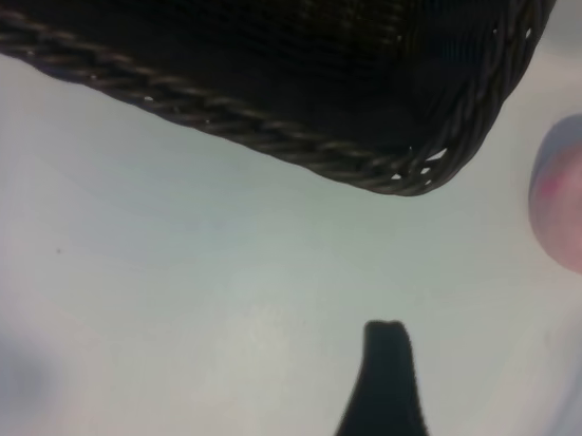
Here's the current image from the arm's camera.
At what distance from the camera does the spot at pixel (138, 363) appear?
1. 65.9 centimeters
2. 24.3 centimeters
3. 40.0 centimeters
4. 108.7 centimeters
2.
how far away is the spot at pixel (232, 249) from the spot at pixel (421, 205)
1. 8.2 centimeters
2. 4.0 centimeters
1.
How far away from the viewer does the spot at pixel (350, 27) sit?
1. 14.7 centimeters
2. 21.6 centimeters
2.
